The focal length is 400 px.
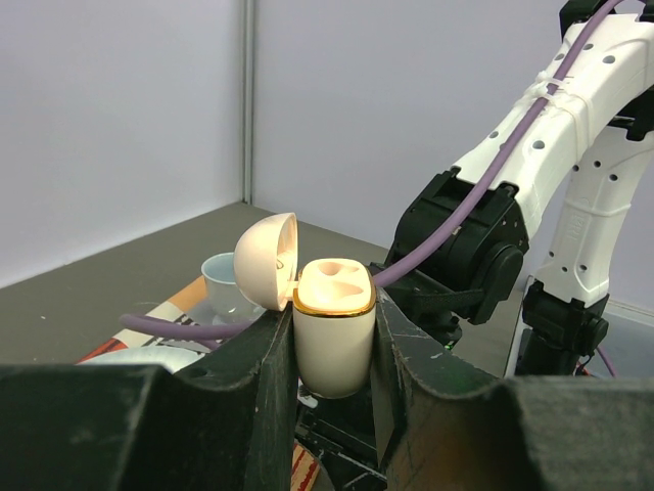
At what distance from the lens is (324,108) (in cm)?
90.6

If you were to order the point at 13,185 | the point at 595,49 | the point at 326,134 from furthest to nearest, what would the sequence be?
the point at 326,134, the point at 13,185, the point at 595,49

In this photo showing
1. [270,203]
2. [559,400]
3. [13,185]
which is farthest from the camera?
[270,203]

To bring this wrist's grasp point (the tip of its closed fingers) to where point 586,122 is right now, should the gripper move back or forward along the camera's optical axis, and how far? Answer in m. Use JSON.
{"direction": "forward", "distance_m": 0.141}

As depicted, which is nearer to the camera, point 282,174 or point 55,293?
point 55,293

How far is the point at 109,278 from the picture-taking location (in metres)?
0.661

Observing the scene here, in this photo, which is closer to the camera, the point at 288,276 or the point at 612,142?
the point at 288,276

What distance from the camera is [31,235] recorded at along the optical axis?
0.649 metres

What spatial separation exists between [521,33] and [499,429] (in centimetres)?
80.7

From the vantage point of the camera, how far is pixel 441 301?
252 mm

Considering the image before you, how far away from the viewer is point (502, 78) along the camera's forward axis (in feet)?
2.336

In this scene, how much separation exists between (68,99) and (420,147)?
63.8 centimetres

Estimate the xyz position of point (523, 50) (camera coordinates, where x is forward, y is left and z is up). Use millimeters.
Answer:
(682, -331, 337)

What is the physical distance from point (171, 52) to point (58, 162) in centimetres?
30.4

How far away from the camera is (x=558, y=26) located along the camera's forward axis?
0.648 meters

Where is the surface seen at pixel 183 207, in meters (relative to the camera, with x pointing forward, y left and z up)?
(0.921, 0.344, 0.090)

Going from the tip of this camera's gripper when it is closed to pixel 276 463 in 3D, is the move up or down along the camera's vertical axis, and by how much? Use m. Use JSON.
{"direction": "down", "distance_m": 0.027}

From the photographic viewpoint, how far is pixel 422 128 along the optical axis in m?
0.810

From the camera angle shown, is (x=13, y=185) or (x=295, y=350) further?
(x=13, y=185)

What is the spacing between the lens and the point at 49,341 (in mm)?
514

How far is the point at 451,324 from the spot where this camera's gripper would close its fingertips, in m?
0.163

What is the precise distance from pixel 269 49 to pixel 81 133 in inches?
18.19

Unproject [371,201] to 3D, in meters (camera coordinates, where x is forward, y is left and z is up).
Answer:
(0.918, -0.090, 0.104)

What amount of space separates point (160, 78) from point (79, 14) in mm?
170

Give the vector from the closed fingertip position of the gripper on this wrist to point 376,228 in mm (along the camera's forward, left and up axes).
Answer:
(784, -102, 60)

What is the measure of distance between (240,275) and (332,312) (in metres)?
0.026

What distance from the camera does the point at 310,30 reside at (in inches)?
33.94
